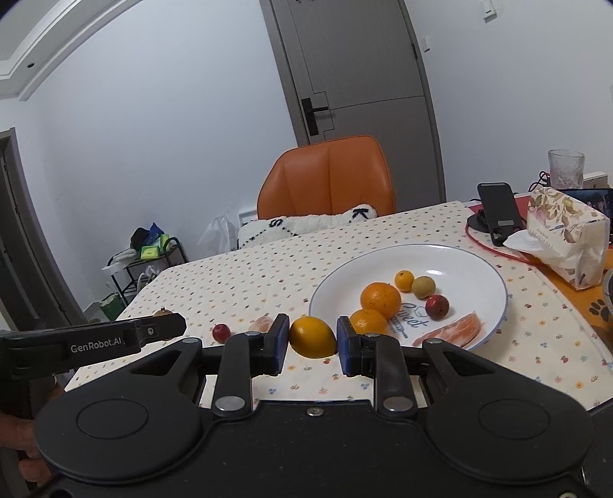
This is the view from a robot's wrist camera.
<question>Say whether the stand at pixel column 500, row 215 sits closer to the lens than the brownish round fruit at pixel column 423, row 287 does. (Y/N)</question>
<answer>N</answer>
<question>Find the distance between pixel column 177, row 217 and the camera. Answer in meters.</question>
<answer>Pixel column 177, row 217 sits about 1.856 meters away.</answer>
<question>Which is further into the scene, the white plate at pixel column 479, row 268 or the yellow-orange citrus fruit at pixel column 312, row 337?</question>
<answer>I'd go with the white plate.</answer>
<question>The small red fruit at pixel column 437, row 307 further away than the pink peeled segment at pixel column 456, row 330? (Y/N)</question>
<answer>Y</answer>
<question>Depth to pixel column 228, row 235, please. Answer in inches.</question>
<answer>I'd say 65.9 inches.</answer>
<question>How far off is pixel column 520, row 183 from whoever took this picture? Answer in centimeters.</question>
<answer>90.1 centimeters, roughly.</answer>
